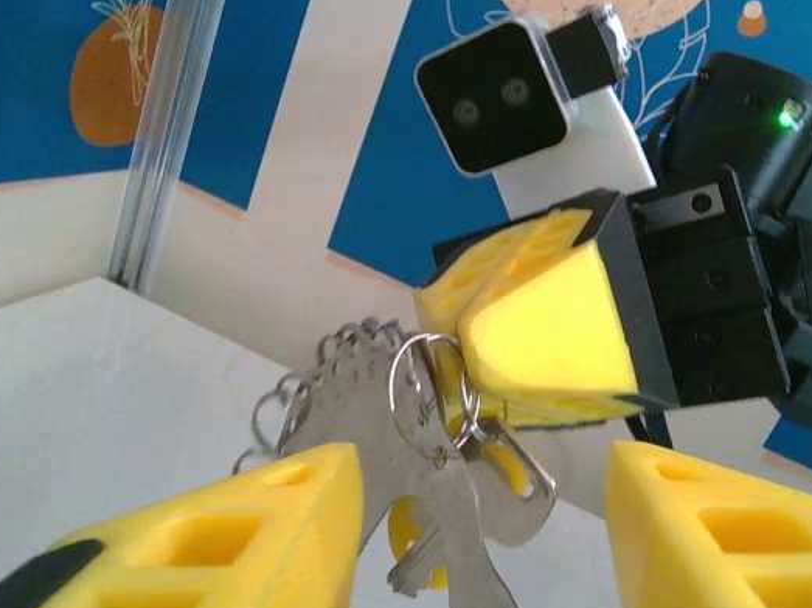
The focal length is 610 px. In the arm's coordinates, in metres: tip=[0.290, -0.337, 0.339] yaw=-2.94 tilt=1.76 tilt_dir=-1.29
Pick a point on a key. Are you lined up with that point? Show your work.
Key: at (513, 517)
Where the gripper would land if lowered vertically: below the image
Gap right in the image ~ 0.015 m
Gap up in the image ~ 0.028 m
Image right, in the arm's axes = (cos(yaw), sin(yaw)) = (cos(-2.94), sin(-2.94)) = (-0.980, -0.200)
Image up, in the arm's axes = (-sin(yaw), cos(yaw)) = (0.200, -0.980)
Move = gap right * image right + gap up * image up = 0.015 * (-0.980, -0.200) + 0.028 * (0.200, -0.980) = (-0.009, -0.030) m
Target = tip + move = (0.290, -0.337) + (-0.009, -0.030) = (0.281, -0.367) m
Distance to move = sqrt((-0.009)**2 + (-0.030)**2) = 0.031 m
Lined up (within 0.02 m)? 0.031 >= 0.02, so no
